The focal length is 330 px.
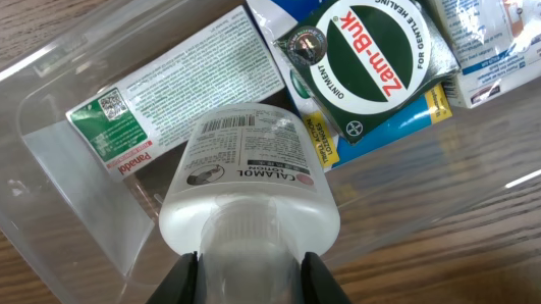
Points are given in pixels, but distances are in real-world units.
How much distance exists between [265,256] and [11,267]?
0.271 m

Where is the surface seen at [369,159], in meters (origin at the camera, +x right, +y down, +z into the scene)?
(0.070, 0.005, 0.239)

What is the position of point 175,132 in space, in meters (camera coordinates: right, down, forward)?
(-0.054, -0.011, 0.187)

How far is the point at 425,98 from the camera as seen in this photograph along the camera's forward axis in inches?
7.17

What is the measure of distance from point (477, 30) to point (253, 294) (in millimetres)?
173

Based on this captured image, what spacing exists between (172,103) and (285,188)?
10.5 cm

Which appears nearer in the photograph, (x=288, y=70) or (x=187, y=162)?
(x=187, y=162)

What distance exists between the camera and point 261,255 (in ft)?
0.269

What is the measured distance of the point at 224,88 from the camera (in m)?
0.183

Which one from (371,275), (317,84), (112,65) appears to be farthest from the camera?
(371,275)

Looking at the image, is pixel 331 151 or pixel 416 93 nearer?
pixel 416 93

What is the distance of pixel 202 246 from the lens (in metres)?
0.091

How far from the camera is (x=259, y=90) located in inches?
7.27

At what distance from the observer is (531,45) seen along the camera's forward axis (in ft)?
0.578

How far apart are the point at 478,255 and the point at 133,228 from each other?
25.8cm

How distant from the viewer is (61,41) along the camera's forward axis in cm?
20.4

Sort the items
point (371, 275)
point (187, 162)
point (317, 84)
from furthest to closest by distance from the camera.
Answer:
point (371, 275) > point (317, 84) > point (187, 162)

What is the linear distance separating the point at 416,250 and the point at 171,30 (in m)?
0.239

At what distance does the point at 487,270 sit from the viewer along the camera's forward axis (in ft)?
0.882

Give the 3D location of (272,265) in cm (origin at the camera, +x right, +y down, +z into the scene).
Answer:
(0.0, 2.8, 8.2)

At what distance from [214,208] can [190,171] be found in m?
0.020

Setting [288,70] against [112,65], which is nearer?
[288,70]

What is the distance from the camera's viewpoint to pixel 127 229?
200 mm
